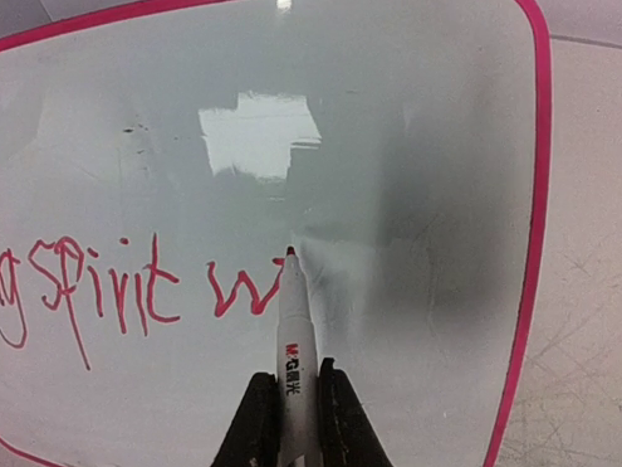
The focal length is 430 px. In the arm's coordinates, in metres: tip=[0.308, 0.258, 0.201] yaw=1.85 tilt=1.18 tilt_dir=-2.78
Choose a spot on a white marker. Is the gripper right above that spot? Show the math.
White marker: at (298, 366)
Spot straight below the gripper: (306, 388)
Error right in the picture ≈ 0.000 m
Error up in the picture ≈ 0.003 m
Picture right, in the arm's axes = (cos(yaw), sin(yaw)) = (cos(1.85), sin(1.85)) = (-0.276, 0.961)
Picture up, in the arm's axes = (-sin(yaw), cos(yaw)) = (-0.961, -0.276)
Move = error right * picture right + error up * picture up = 0.000 * (-0.276, 0.961) + 0.003 * (-0.961, -0.276) = (-0.003, -0.001) m
Target = tip + move = (0.308, 0.258) + (-0.003, -0.001) = (0.305, 0.257) m
Length of the move = sqrt((-0.003)^2 + (-0.001)^2) = 0.003 m
Lined up (within 0.02 m)? 0.003 < 0.02, so yes
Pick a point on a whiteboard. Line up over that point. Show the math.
Whiteboard: at (117, 168)
Spot straight below the gripper: (306, 388)
Error right in the picture ≈ -0.077 m
Error up in the picture ≈ 0.087 m
Picture right, in the arm's axes = (cos(yaw), sin(yaw)) = (cos(1.85), sin(1.85)) = (-0.276, 0.961)
Picture up, in the arm's axes = (-sin(yaw), cos(yaw)) = (-0.961, -0.276)
Move = error right * picture right + error up * picture up = -0.077 * (-0.276, 0.961) + 0.087 * (-0.961, -0.276) = (-0.062, -0.098) m
Target = tip + move = (0.308, 0.258) + (-0.062, -0.098) = (0.246, 0.160) m
Length of the move = sqrt((-0.062)^2 + (-0.098)^2) = 0.116 m
Lined up before moving (within 0.02 m)? 0.116 >= 0.02, so no
